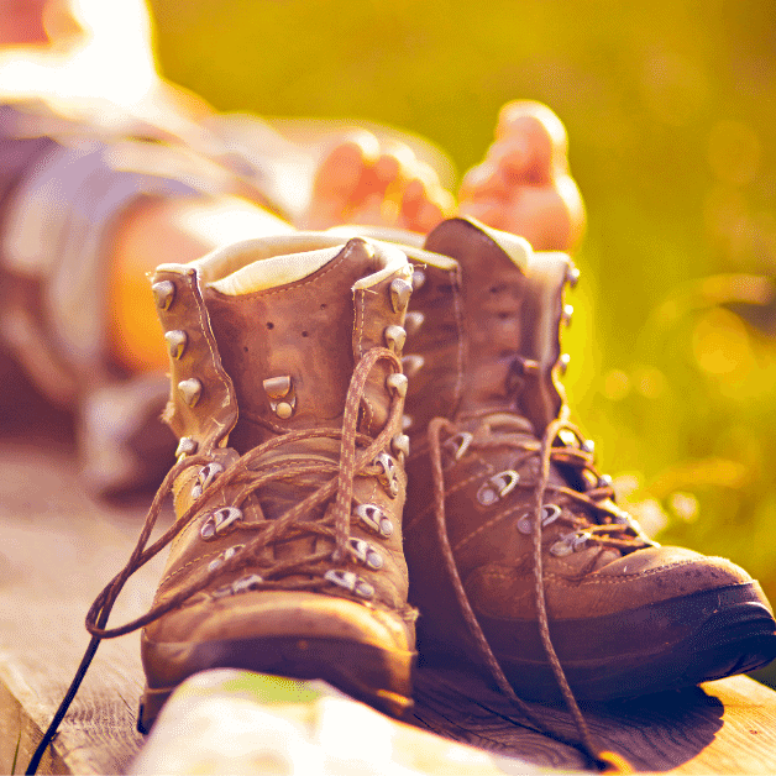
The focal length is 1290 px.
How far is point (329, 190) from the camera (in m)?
0.795
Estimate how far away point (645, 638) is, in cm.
57.0
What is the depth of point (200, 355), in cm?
59.1
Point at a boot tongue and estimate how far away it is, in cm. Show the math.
Location: (288, 339)
Opposite edges: (246, 451), (315, 251)
Size in the image = √((315 - 246)² + (451 - 251)²) = 212 px
Actual size ≈ 9.7 cm
Depth = focal length × actual size / size in the image = 1290 × 9.7 / 212 = 59.0 cm
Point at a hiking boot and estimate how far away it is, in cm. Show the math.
Location: (286, 470)
Opposite edges: (281, 674), (291, 237)
Size in the image = √((291 - 281)² + (674 - 237)²) = 437 px
Actual size ≈ 19.8 cm
Depth = focal length × actual size / size in the image = 1290 × 19.8 / 437 = 58.4 cm
